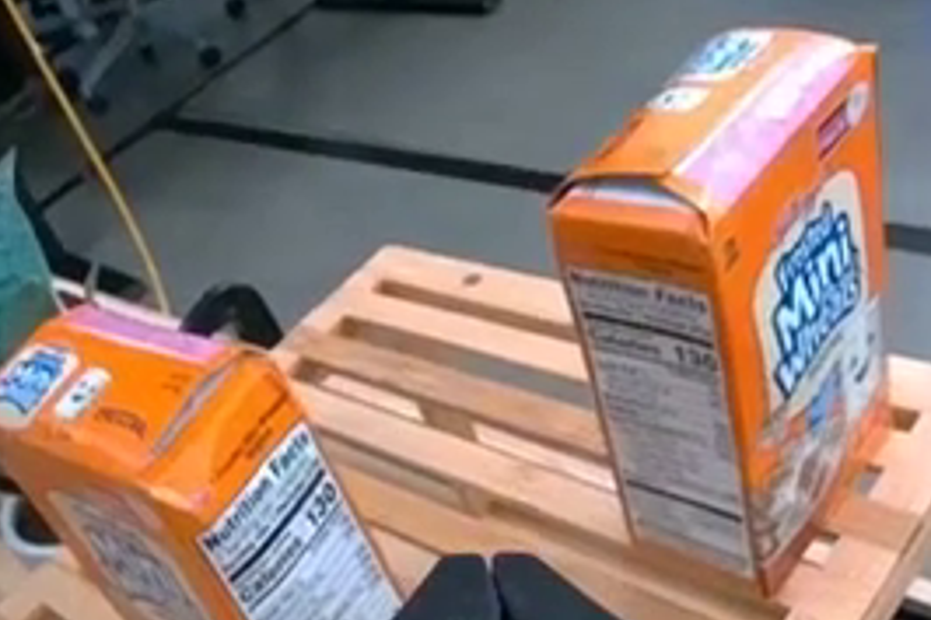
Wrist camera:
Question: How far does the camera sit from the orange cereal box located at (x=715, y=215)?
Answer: 22.5 centimetres

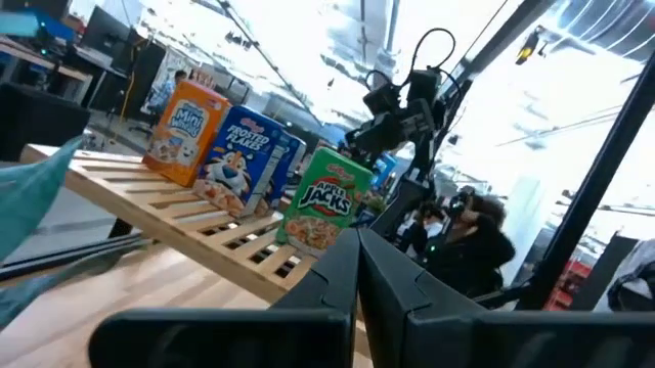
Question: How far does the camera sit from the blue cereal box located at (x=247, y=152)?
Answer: 41.3 centimetres

